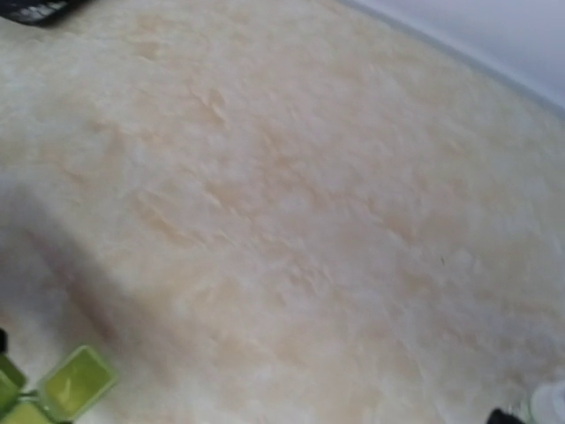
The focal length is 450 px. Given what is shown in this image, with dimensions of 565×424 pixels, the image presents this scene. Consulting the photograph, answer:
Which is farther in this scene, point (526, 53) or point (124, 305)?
point (526, 53)

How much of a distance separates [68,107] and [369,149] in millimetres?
295

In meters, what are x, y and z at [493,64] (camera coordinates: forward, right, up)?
(0.444, 0.232, 0.159)

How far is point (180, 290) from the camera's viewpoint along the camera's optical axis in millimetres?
328

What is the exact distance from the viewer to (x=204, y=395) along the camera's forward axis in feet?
0.957

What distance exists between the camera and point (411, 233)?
0.348 metres

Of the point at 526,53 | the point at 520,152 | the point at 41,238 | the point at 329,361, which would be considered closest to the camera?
the point at 329,361

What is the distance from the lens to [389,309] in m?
0.319

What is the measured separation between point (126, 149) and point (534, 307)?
1.201 feet

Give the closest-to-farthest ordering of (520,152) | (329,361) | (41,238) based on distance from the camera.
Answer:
(329,361) < (41,238) < (520,152)

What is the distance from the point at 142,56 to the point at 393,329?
36.3 centimetres

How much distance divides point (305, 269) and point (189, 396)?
0.123 meters

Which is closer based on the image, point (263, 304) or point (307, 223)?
point (263, 304)

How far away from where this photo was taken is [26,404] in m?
0.215

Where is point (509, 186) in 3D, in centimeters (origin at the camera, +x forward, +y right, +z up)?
(36.7, 20.3, 2.2)

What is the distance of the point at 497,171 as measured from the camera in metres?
0.375

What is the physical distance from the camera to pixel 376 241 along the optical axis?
0.345m

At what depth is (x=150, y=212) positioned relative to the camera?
0.360 metres

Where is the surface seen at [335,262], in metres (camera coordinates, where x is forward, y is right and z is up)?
(0.337, 0.043, -0.038)

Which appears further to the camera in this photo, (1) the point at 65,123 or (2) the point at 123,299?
(1) the point at 65,123

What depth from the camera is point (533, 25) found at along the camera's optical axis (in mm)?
393

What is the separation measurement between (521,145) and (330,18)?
0.244 meters
